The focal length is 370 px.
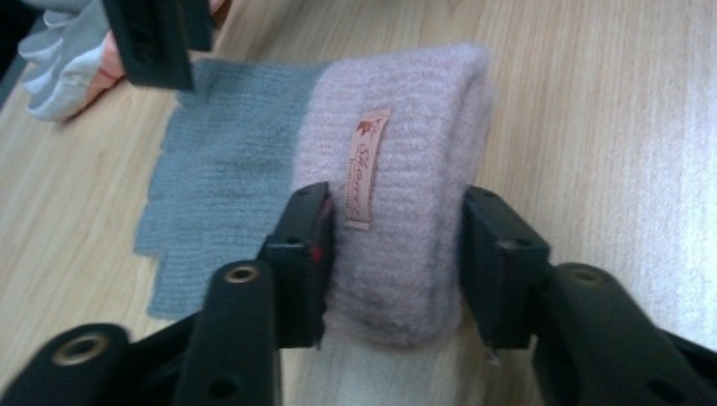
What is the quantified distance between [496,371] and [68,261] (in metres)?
0.240

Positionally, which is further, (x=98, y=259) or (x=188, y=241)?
(x=98, y=259)

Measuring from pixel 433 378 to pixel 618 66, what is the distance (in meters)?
0.106

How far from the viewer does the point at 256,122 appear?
15.9 centimetres

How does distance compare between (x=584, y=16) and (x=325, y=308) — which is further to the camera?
(x=584, y=16)

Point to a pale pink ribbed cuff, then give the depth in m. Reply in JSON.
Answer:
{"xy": [406, 170], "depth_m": 0.092}

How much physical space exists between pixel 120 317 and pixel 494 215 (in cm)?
18.0

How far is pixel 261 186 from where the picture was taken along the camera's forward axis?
5.55 inches

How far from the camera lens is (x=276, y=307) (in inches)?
2.85

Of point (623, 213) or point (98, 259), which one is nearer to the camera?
point (623, 213)

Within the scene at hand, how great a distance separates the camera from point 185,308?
0.132m

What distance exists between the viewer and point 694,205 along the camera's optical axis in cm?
8.9

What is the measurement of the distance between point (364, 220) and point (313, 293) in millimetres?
26

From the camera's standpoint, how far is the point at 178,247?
0.149 metres

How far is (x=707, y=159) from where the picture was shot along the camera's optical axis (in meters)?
0.090

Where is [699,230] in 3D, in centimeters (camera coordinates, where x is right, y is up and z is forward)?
(8.1, -0.7, 8.7)

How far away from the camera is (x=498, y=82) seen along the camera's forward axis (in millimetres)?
125

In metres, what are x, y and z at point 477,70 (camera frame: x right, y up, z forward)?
(0.032, 0.036, 0.099)
